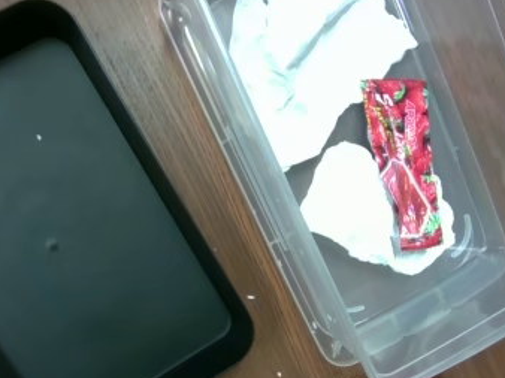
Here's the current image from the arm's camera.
Sweeping sideways from the photo's centre, which direction gets you to the red-and-white wrapper before you hit the edge, right or left?
right

If the red-and-white wrapper gets towed away from the middle of the image, which side goes first, right or left?
right

